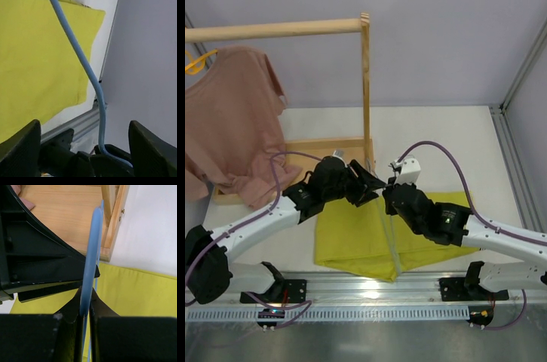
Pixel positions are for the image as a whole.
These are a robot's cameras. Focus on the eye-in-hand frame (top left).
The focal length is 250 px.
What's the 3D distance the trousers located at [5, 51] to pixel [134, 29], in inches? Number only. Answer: 19.1
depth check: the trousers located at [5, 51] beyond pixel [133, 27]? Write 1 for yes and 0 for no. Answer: 0
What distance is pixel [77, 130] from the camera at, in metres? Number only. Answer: 0.652
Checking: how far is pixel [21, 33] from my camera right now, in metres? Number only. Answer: 0.319
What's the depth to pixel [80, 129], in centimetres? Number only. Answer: 66.9
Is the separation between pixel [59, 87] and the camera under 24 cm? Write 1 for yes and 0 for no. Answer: 0
